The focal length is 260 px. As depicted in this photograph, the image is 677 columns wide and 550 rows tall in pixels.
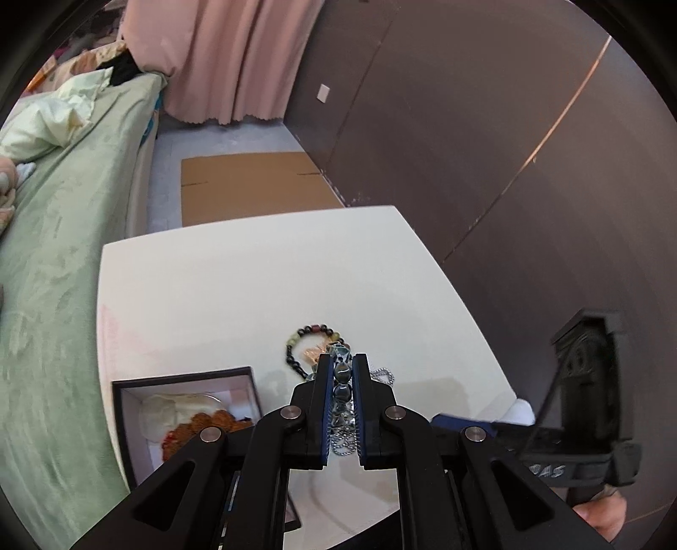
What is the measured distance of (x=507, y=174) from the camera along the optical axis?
503mm

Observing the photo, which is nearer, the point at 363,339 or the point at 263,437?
the point at 263,437

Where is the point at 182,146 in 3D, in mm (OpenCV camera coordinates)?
(-841, -786, 1028)

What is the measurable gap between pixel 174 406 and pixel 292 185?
1100 millimetres

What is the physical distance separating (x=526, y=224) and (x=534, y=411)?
1.731 feet

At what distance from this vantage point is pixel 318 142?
1.164 metres

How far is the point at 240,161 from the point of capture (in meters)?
1.083

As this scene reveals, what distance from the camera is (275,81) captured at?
1073 mm

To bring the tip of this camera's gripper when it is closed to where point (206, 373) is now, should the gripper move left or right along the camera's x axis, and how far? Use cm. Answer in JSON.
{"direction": "left", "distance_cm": 8.7}

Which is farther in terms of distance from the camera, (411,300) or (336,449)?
(411,300)

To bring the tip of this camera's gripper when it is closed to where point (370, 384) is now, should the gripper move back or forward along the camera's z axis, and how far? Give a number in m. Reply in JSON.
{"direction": "back", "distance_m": 0.037}

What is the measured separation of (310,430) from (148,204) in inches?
43.55

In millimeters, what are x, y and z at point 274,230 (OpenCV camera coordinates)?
(-81, -79, 308)

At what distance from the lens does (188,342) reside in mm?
202

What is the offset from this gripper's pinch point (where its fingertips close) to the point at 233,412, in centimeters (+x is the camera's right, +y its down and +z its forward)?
(-8.5, 5.9, 4.9)

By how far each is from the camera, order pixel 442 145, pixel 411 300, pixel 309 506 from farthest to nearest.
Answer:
1. pixel 442 145
2. pixel 411 300
3. pixel 309 506

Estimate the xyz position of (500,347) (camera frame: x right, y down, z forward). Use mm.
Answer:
(456, 152, 632)

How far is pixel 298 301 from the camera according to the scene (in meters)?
0.266

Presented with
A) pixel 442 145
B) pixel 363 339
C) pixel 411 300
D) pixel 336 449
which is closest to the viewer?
pixel 336 449

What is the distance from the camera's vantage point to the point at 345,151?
1.017 m

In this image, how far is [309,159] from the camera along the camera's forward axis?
1270 mm

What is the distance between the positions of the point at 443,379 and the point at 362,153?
0.937 meters

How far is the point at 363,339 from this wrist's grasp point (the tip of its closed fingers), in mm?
138

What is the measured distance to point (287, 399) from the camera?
0.686 feet

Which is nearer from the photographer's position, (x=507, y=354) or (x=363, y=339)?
(x=363, y=339)

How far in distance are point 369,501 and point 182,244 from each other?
1.057 ft

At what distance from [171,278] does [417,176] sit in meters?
0.760
